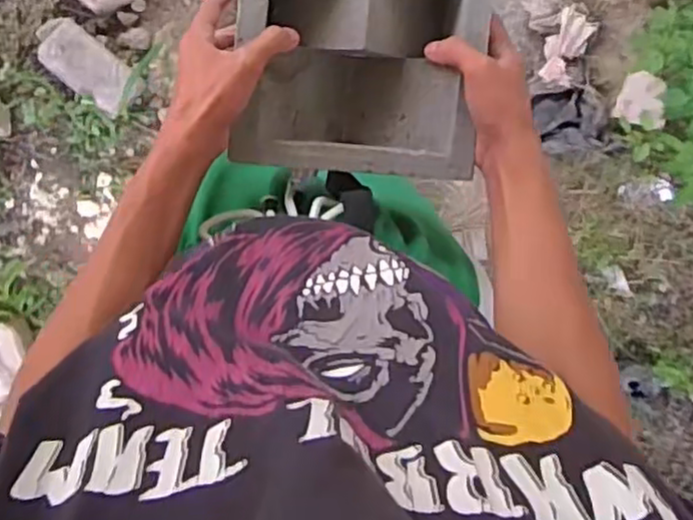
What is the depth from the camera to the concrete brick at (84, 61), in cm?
144.9
